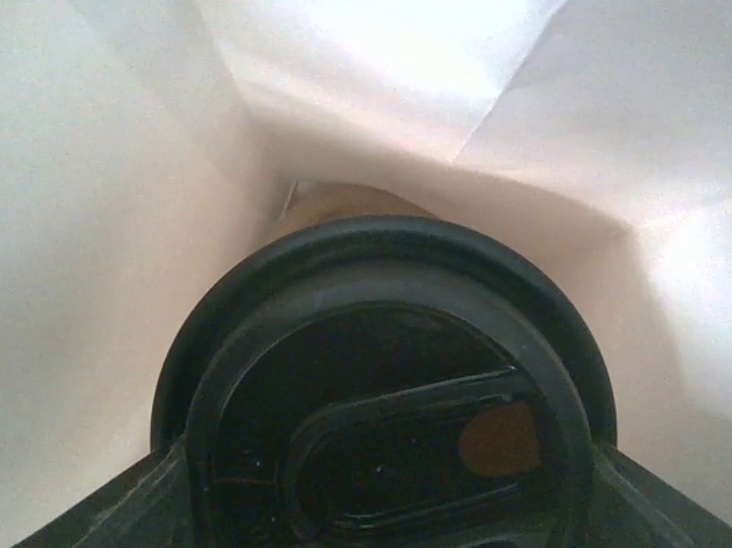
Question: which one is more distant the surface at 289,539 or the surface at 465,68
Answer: surface at 465,68

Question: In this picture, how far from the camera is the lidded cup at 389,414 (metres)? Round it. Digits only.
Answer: 0.09

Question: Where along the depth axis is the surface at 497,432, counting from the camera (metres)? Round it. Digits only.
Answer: 0.09

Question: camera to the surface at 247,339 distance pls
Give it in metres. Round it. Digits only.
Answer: 0.09

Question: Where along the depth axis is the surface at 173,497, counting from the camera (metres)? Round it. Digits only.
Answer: 0.08

